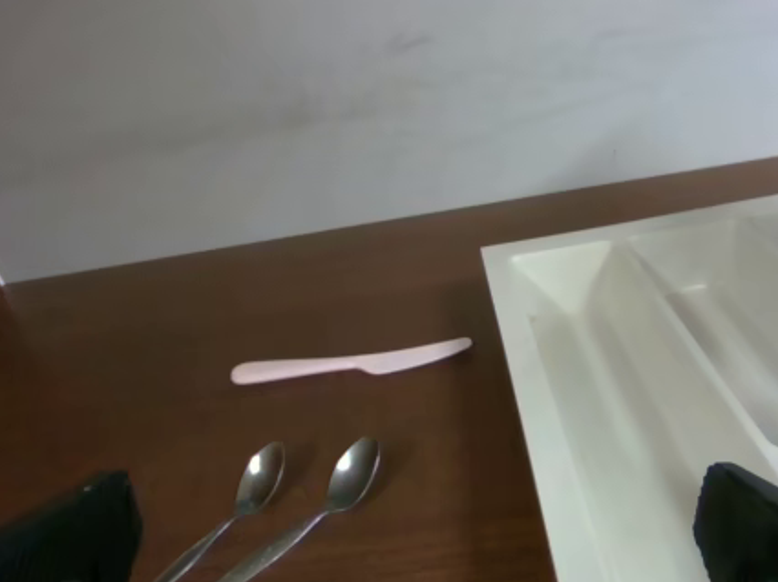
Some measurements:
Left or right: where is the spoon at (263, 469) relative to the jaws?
left

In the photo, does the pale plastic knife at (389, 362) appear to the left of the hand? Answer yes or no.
yes

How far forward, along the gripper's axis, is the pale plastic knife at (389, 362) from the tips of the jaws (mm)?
276 millimetres

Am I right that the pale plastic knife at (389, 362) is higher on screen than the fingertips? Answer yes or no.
yes

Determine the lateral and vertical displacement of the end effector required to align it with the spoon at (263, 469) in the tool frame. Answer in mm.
left 89 millimetres; down 166 millimetres

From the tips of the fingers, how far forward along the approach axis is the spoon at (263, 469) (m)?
0.184 metres

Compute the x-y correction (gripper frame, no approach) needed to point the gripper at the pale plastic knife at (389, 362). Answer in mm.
left 22 millimetres; down 153 millimetres

